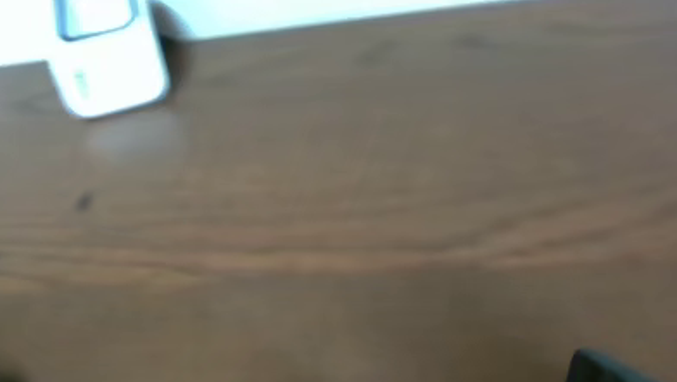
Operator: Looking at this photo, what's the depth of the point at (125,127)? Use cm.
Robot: It's about 44.9 cm away.
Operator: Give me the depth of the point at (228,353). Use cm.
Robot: The depth is 26.5 cm.
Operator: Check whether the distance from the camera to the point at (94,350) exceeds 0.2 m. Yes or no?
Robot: yes
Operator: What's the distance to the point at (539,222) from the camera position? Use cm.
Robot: I'd estimate 31.7 cm.
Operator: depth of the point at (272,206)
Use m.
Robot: The point at (272,206) sits about 0.349 m away.
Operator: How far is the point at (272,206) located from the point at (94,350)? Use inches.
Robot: Best guess: 5.3 in.
